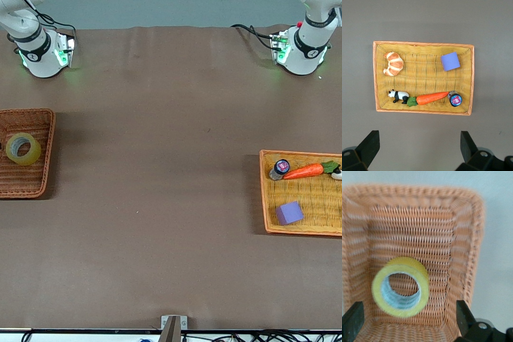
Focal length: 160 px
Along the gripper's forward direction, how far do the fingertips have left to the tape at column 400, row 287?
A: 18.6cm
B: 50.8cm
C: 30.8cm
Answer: A
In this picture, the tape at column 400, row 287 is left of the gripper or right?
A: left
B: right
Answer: A
